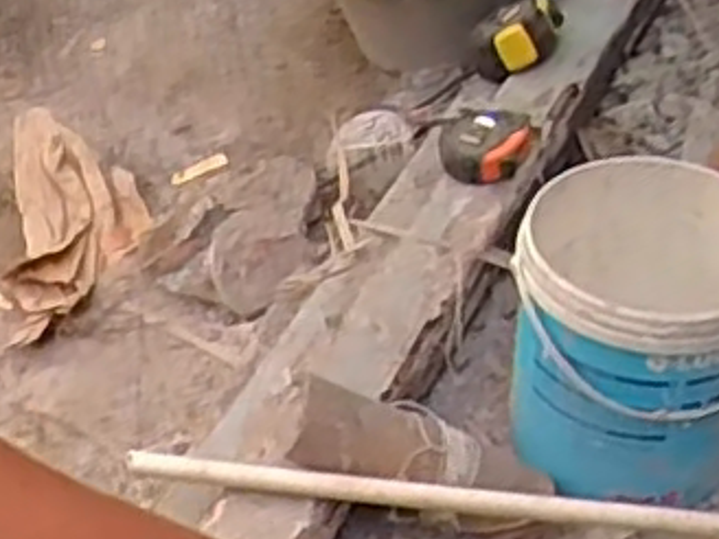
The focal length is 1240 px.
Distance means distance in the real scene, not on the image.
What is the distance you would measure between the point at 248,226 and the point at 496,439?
30.5cm

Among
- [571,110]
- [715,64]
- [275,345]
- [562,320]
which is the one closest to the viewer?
[562,320]

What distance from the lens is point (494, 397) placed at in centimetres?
94.9

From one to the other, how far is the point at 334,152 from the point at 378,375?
324 millimetres

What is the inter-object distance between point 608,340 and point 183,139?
61.2 centimetres

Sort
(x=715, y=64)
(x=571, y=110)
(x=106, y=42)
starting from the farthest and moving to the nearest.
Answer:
(x=106, y=42) → (x=715, y=64) → (x=571, y=110)

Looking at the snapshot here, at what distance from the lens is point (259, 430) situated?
858 mm

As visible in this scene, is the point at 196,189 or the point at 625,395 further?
the point at 196,189

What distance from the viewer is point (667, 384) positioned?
772 mm

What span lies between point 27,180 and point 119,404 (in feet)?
1.047

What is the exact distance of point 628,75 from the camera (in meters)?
1.214

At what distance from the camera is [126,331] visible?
101.4cm

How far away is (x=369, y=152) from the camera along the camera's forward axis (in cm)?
111.9

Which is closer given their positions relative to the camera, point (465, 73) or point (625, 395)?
point (625, 395)

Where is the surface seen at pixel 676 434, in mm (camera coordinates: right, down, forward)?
(207, 108, 809)

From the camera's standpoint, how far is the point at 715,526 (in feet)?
2.552

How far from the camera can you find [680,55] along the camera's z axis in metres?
1.246

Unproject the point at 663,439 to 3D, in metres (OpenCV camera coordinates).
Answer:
(0.197, 0.110, 0.800)

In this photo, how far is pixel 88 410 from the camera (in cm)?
97.5

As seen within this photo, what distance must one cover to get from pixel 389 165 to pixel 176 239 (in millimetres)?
201

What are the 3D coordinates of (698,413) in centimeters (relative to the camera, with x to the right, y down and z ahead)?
(21.7, 9.2, 79.3)

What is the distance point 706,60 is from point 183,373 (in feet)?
2.038

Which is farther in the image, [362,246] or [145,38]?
[145,38]
